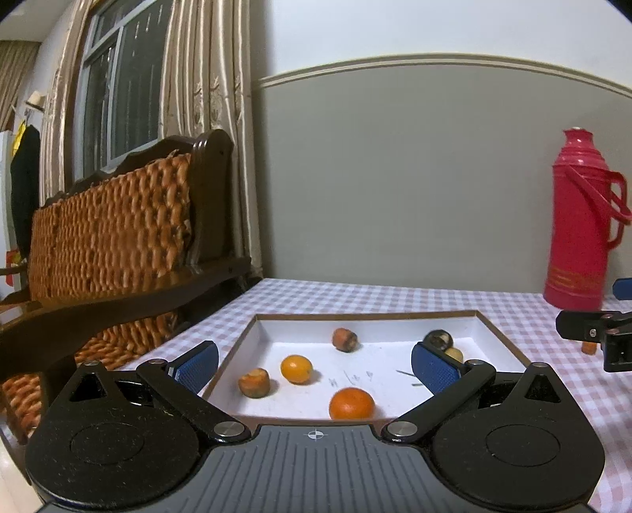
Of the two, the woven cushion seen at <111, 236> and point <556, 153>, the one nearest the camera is point <556, 153>.
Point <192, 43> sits 63 centimeters from the camera.
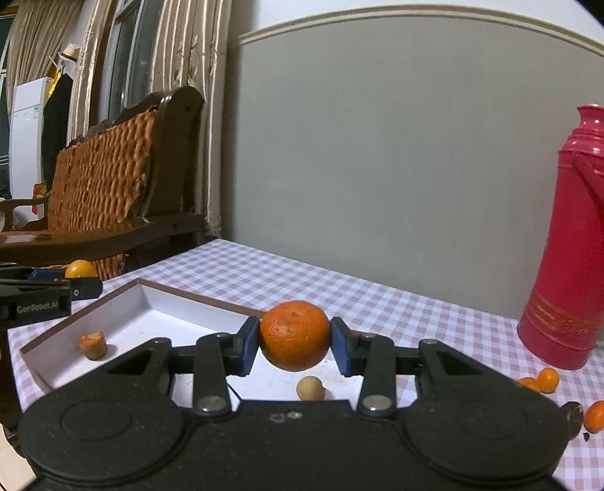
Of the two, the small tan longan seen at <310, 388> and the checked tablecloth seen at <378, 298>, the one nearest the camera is the small tan longan.
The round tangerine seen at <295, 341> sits 12 centimeters from the camera.
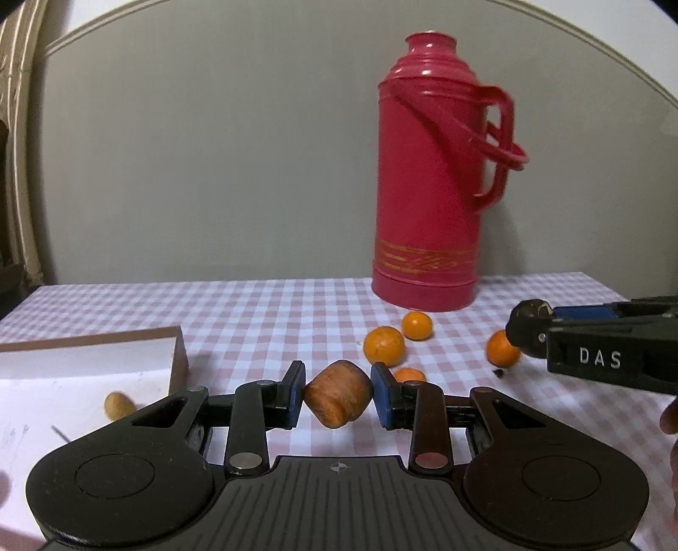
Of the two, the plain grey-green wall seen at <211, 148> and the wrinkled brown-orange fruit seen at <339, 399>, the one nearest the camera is the wrinkled brown-orange fruit.
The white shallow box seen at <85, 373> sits 23 centimeters from the camera.
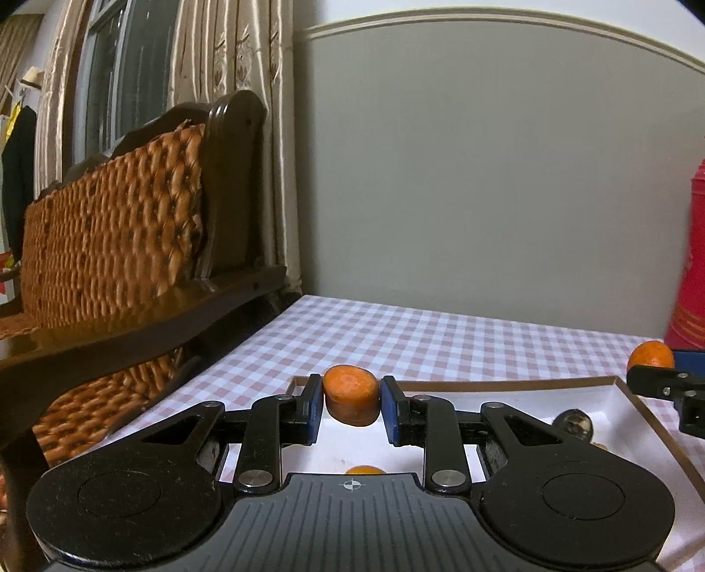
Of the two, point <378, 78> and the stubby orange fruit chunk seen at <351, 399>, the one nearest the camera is the stubby orange fruit chunk seen at <351, 399>.
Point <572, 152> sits 41 centimeters from the camera.
